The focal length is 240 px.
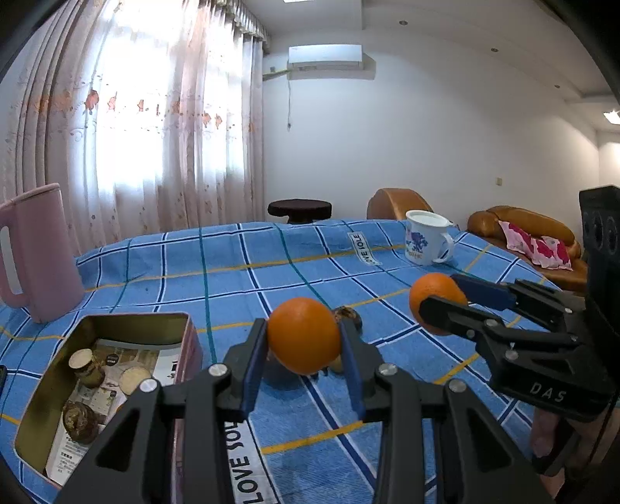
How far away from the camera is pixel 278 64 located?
1990 mm

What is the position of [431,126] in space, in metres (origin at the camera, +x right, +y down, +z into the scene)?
(1.432, -1.545, 2.020)

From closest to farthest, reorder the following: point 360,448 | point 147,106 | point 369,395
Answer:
1. point 369,395
2. point 360,448
3. point 147,106

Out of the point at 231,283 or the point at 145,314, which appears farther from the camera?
the point at 231,283

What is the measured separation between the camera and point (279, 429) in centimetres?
14.9

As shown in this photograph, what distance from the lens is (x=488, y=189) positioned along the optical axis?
212.4cm

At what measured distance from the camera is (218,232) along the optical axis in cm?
43.8

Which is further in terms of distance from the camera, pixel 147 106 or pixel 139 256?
pixel 147 106

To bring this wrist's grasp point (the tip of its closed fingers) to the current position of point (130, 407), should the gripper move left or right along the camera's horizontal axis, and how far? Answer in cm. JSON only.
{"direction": "left", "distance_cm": 5.6}

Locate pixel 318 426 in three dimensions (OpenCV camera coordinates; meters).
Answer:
(0.012, 0.124, 0.152)

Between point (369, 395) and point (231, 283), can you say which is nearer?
point (369, 395)

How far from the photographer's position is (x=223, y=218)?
1.899 metres

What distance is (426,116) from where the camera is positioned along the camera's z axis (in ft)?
6.506

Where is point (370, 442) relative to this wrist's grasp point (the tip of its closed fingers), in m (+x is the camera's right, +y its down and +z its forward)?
(0.051, 0.097, 0.005)

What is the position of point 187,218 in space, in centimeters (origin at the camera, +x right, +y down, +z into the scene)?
(-76.8, -31.3, 141.6)

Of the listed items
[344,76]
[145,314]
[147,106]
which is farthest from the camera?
[344,76]

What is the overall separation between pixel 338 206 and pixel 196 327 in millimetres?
2473

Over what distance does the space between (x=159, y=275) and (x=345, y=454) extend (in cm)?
38.8

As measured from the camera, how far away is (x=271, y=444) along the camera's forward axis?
0.446 feet

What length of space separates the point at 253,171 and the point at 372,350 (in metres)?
2.450

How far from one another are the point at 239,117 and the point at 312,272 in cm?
207.6

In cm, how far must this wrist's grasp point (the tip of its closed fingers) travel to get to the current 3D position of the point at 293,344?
2.8

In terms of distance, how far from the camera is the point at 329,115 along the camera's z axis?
2202 mm

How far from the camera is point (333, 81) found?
201.8 centimetres

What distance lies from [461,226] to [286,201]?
207.9cm

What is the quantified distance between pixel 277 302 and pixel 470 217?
9.166 feet

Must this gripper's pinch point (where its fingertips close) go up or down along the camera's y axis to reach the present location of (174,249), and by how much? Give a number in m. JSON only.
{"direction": "up", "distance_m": 0.064}
